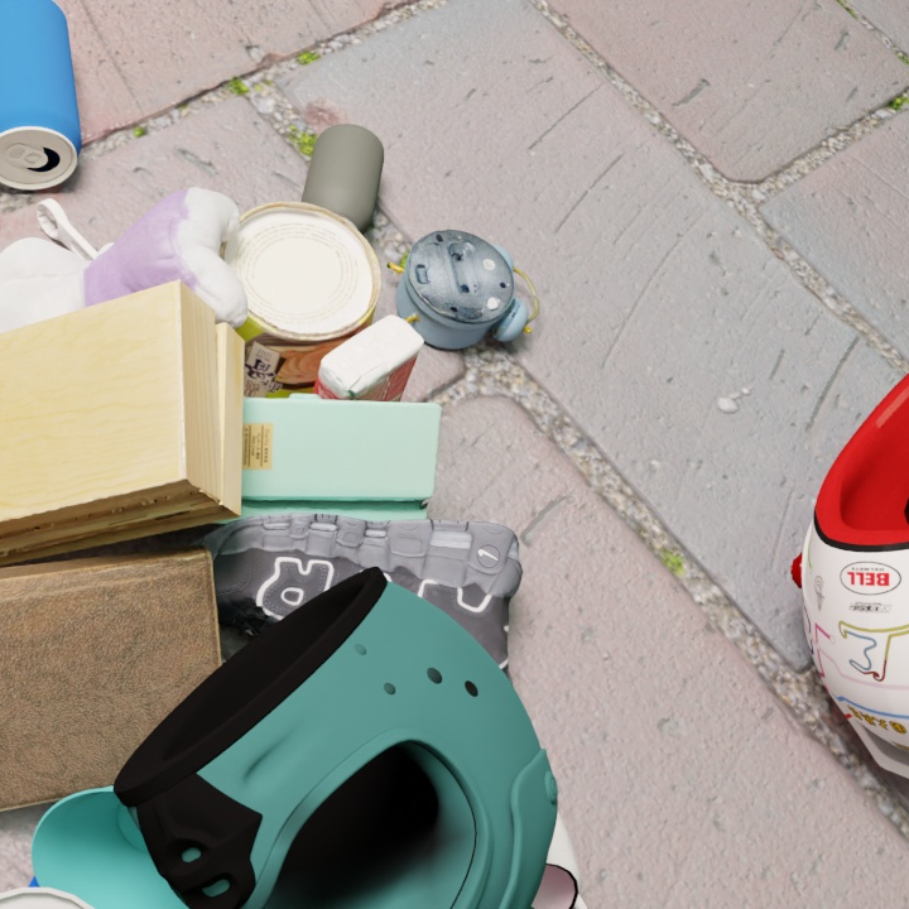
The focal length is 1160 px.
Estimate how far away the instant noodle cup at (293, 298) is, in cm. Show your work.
Edge pixels: (299, 201), (299, 391)
Real size ~ 13.9 cm
Apparent size = 391 - 201 = 190 px
Depth = focal length * real size / apparent size = 1160 * 13.9 / 190 = 84.9 cm
